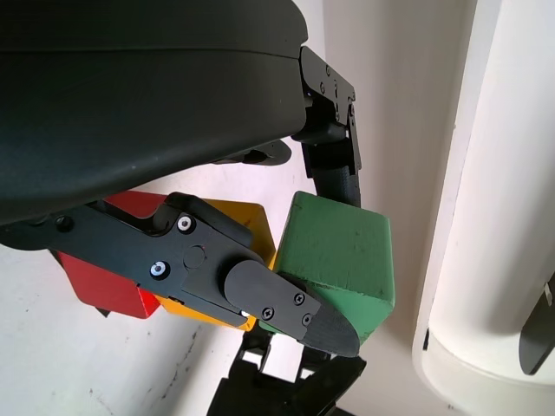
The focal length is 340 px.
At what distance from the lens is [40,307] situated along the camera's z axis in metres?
0.159

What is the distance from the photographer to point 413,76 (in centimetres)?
52.6

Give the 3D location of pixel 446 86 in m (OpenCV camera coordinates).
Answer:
(0.260, -0.182, 0.518)

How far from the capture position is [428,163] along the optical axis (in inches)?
24.14

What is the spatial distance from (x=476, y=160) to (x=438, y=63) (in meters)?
0.184

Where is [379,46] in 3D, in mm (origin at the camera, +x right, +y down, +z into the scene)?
(156, -242, 514)

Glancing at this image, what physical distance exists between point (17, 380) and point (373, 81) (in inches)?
21.97

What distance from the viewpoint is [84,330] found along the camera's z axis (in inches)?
7.27

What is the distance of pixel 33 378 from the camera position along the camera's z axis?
161 millimetres

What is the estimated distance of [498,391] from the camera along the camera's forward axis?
1065mm

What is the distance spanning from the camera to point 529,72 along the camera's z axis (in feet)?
1.541

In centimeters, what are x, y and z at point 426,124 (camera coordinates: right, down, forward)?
(25.1, -13.6, 56.9)

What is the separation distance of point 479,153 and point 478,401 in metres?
0.884

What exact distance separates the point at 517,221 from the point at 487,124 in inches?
8.93

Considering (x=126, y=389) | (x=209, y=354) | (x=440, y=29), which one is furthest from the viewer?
(x=440, y=29)

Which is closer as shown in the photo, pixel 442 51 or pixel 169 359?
pixel 169 359

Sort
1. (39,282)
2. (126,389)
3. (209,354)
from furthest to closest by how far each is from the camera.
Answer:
1. (209,354)
2. (126,389)
3. (39,282)

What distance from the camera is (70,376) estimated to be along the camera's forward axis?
0.593 feet

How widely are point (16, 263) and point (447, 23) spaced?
547mm

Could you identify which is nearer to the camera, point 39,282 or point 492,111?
point 39,282

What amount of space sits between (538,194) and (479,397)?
2.571ft

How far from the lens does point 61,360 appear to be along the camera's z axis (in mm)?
174
